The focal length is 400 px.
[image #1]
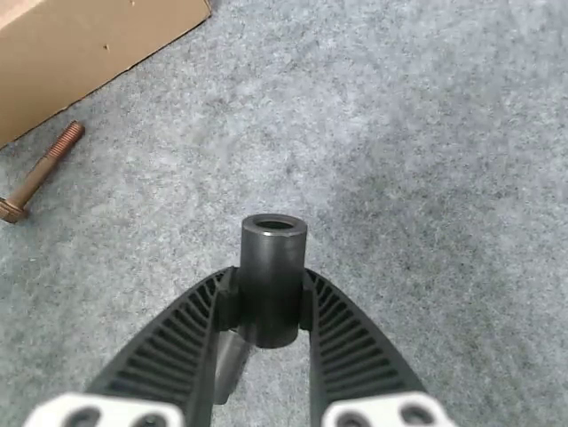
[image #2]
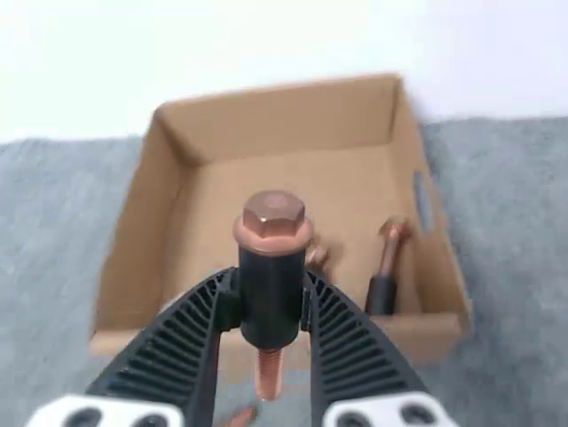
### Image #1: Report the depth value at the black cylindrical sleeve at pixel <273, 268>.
Approximately 11.8 cm

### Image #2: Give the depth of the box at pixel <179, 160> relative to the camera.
Approximately 34.3 cm

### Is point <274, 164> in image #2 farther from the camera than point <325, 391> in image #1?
Yes

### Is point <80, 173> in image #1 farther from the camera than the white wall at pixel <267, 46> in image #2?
No

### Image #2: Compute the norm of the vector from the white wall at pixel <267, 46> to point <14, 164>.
Approximately 28.6 cm

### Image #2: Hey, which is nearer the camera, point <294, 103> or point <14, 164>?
Point <294, 103>

